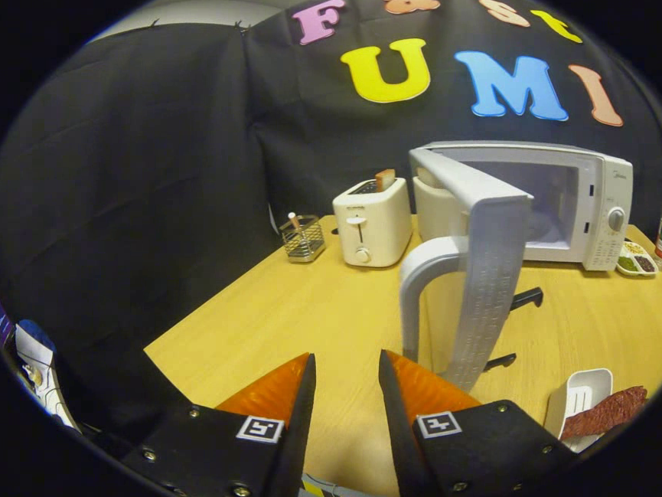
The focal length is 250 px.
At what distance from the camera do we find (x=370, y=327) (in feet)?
1.129

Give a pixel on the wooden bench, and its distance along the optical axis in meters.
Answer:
(308, 315), 0.407 meters

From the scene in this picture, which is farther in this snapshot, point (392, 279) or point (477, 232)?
point (392, 279)

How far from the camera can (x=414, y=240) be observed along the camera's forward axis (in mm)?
551

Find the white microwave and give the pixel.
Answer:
(602, 201)

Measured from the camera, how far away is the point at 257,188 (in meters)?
0.933

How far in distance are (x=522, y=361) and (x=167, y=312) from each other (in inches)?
36.50

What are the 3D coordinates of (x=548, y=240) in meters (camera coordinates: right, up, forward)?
(0.385, 0.021, 0.323)

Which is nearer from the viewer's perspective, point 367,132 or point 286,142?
point 367,132

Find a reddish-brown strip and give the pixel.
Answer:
[606,412]

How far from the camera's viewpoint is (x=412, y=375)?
10.6 centimetres

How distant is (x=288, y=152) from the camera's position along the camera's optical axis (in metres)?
0.883

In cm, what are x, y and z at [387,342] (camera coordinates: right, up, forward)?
(7.5, -14.5, 30.9)

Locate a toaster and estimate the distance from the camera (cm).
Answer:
(372,224), 44.6 cm

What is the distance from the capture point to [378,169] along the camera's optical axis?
796 millimetres

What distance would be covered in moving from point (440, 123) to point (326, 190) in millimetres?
487

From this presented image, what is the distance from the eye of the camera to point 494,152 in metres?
0.282

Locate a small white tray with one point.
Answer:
(575, 397)

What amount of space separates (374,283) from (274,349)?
217 mm

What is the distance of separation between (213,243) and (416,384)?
86.2cm

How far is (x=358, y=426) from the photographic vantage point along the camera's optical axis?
198 mm

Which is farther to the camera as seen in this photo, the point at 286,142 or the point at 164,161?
the point at 286,142
